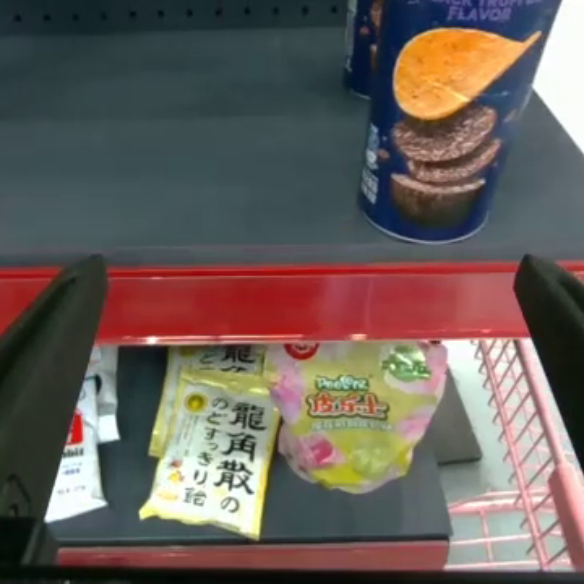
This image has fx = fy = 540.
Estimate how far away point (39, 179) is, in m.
0.306
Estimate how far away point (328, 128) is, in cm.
33.6
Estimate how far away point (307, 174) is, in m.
0.300
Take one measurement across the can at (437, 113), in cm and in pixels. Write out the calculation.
True span ≈ 6.0 cm
Endpoints: (371, 103), (517, 125)
Span in the image = sqrt((517 - 371)^2 + (125 - 103)^2) = 148 px
